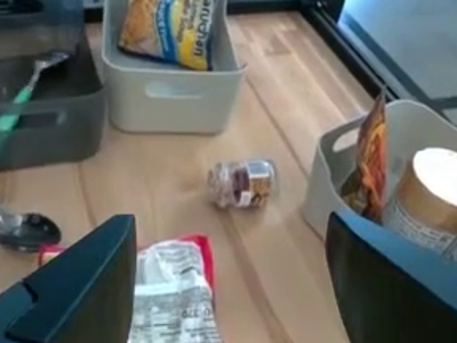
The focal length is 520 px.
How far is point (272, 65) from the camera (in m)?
0.639
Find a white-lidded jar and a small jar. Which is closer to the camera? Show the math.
White-lidded jar: pixel (445, 194), depth ≈ 34.5 cm
Small jar: pixel (240, 180), depth ≈ 44.4 cm
Depths: 34.5 < 44.4
Closer: white-lidded jar
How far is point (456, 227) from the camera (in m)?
0.351
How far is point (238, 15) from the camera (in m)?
0.719
